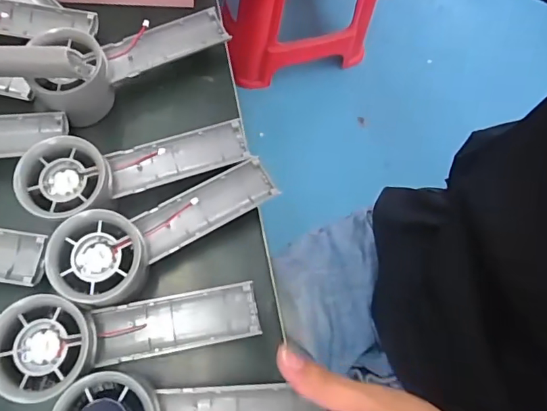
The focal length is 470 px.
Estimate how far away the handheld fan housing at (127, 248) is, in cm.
32.5
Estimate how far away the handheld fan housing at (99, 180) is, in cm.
33.9
